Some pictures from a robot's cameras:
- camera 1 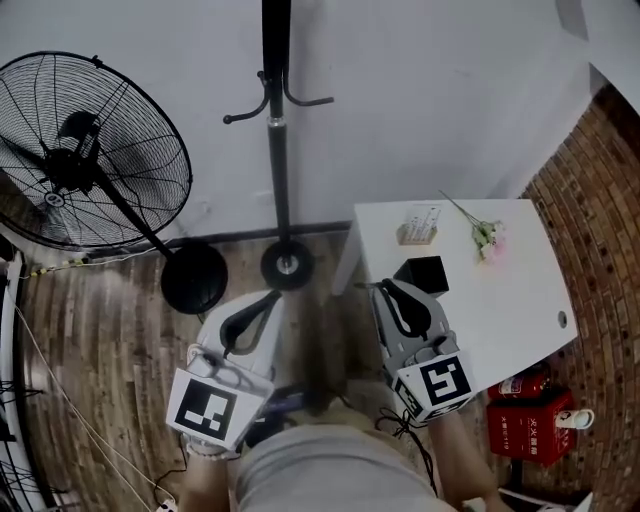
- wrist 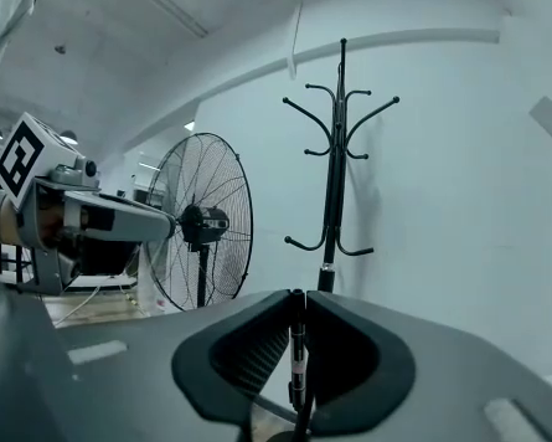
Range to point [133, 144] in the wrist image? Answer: 2843 mm
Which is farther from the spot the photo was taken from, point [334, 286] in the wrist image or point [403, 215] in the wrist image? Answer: Point [334, 286] in the wrist image
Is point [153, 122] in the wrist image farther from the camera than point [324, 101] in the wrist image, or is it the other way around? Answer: Point [153, 122] in the wrist image
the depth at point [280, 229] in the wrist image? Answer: 892 mm
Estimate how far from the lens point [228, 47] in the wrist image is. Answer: 1389 mm
